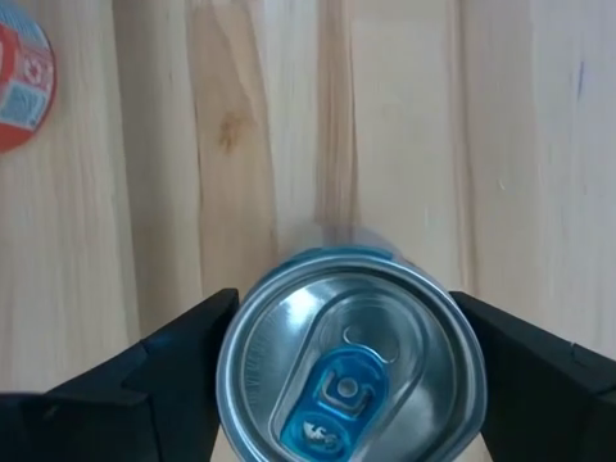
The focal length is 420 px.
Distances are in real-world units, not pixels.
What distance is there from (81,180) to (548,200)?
221 mm

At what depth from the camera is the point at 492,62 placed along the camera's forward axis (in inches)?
8.11

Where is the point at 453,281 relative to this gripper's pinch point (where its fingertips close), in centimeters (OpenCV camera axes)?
(6.5, 0.6, 10.3)

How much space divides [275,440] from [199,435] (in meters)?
0.016

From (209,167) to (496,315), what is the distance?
171 mm

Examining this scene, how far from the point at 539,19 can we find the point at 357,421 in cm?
21.4

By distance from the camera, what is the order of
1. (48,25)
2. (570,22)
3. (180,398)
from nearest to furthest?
1. (180,398)
2. (48,25)
3. (570,22)

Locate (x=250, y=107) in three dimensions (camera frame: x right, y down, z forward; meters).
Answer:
(-0.030, -0.065, 0.220)

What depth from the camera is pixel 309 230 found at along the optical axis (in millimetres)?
219

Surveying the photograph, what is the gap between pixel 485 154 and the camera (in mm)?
208

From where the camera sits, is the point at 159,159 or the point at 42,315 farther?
the point at 159,159

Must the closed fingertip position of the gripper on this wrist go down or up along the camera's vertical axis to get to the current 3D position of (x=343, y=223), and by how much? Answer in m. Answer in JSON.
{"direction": "up", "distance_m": 0.024}

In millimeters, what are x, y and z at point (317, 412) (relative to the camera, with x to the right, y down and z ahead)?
(2, 34, 77)

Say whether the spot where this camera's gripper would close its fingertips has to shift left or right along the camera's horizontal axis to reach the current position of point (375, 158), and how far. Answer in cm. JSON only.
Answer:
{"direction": "right", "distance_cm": 2.5}

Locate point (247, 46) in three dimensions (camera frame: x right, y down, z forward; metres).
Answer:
(-0.032, -0.097, 0.219)

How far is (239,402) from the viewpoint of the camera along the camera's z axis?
0.256 feet

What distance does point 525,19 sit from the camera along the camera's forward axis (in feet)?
0.667

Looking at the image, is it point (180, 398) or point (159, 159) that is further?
point (159, 159)

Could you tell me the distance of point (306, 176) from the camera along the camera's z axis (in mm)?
218

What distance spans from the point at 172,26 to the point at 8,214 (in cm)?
12.6

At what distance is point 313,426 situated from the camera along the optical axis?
0.077m

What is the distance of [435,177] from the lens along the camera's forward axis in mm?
211

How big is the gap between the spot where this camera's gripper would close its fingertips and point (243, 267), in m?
0.122

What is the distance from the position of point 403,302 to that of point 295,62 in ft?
0.559

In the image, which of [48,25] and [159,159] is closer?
[48,25]

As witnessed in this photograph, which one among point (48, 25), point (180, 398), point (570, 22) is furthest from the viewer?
point (570, 22)

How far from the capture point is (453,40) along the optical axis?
0.679ft
